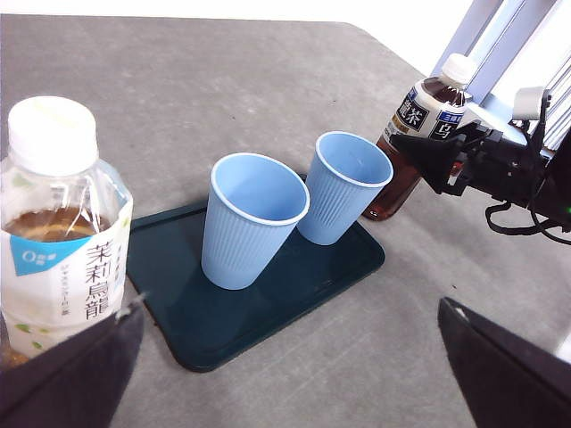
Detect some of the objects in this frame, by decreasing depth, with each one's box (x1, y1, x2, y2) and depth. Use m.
1. light blue cup: [297, 131, 393, 245]; 0.451 m
2. light blue cup: [201, 152, 310, 290]; 0.378 m
3. dark rectangular tray: [127, 202, 385, 372]; 0.346 m
4. clear plastic tea bottle: [0, 96, 132, 358]; 0.169 m

